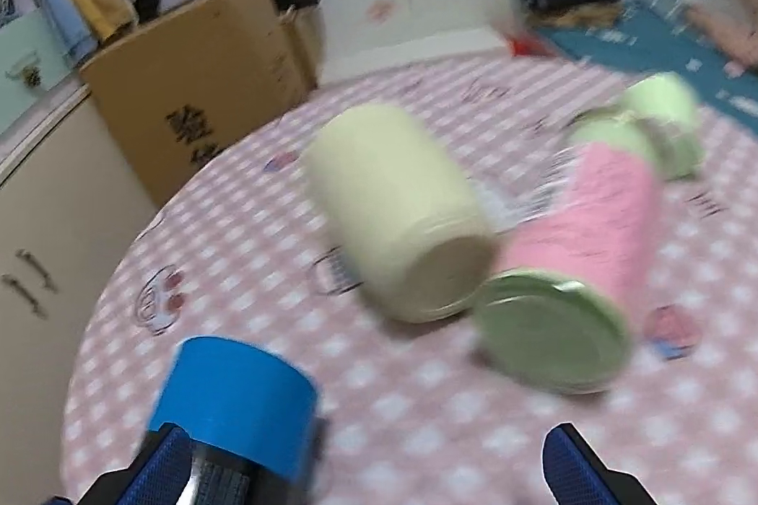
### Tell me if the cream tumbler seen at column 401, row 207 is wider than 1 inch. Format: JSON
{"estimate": true}

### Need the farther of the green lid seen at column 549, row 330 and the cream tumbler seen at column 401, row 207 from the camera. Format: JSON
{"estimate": "cream tumbler"}

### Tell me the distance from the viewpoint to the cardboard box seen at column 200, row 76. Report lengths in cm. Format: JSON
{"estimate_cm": 87.7}

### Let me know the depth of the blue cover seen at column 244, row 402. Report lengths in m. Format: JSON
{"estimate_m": 0.148}

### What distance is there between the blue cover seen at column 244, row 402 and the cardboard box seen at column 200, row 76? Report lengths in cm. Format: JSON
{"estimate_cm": 97.8}

